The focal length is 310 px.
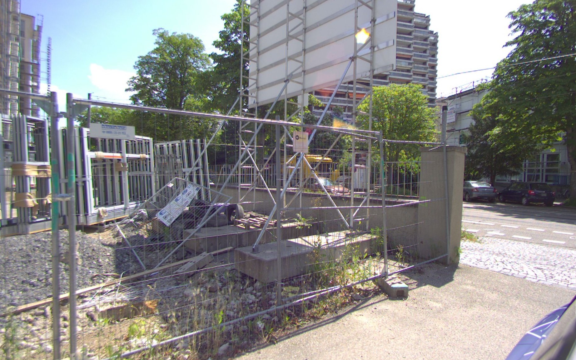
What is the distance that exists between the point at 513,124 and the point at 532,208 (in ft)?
22.7

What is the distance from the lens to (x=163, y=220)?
264 inches

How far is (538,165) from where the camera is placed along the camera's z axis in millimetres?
29999

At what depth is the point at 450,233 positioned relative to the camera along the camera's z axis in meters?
8.46

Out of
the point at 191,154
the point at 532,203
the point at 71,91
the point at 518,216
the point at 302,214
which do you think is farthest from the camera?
the point at 532,203

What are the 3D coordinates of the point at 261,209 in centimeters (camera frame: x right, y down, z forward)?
(-81, 88, 950)

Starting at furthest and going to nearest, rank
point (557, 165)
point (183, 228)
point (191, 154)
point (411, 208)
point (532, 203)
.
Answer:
point (557, 165) → point (532, 203) → point (191, 154) → point (183, 228) → point (411, 208)

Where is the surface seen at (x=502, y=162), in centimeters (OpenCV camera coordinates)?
(1722, -131, 2492)

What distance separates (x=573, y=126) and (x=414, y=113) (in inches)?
491

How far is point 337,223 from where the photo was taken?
282 inches

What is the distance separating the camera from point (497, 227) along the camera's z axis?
10.4 meters

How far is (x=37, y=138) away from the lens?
21.8 feet

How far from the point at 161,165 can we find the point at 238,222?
593cm

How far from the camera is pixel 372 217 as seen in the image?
646 cm

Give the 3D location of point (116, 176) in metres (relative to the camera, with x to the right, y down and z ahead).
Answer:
(-4.86, -0.10, 8.82)

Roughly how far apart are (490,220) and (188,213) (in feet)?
36.7

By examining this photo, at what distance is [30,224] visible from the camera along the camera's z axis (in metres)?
6.20

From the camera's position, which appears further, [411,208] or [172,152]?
[172,152]

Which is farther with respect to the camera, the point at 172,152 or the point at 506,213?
the point at 506,213

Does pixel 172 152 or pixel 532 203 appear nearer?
pixel 172 152

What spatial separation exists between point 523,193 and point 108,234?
76.7 ft

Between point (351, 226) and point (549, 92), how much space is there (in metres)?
18.0

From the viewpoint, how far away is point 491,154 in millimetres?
24940
